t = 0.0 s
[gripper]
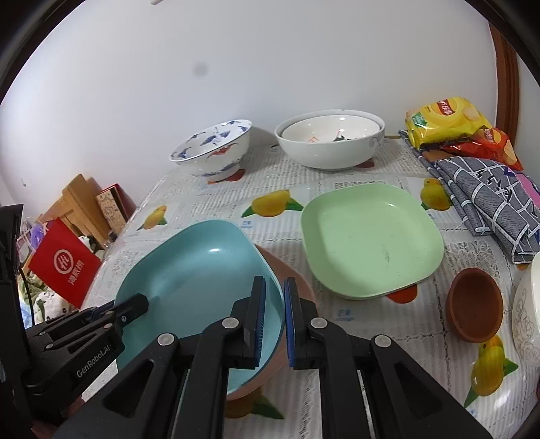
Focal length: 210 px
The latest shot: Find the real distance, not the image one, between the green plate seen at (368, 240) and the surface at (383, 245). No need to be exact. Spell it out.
Nineteen millimetres.

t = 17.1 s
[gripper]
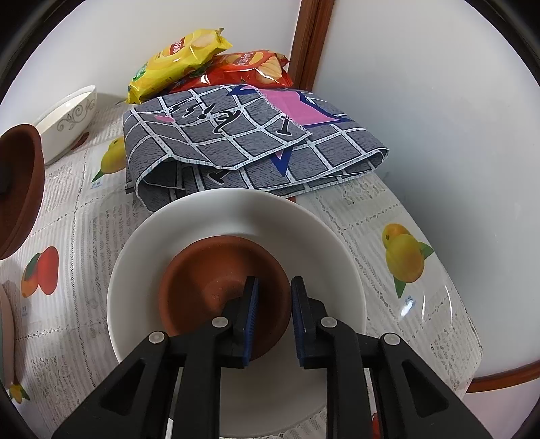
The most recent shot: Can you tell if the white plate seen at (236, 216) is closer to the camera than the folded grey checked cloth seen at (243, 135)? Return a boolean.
True

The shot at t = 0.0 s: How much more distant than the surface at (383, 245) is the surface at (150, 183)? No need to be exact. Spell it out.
Three hundred ninety millimetres.

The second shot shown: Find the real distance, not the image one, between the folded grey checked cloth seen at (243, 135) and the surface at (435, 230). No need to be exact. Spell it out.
Three hundred fifty-two millimetres.

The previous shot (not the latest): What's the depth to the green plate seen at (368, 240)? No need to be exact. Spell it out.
Two hundred sixteen millimetres.

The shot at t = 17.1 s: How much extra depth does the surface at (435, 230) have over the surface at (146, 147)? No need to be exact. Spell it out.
One hundred seventy-seven millimetres.

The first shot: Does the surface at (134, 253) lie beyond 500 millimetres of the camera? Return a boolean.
False

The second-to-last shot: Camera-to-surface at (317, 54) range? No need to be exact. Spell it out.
Three hundred five millimetres.

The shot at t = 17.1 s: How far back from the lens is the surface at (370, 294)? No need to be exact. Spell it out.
One hundred fifty-three millimetres.

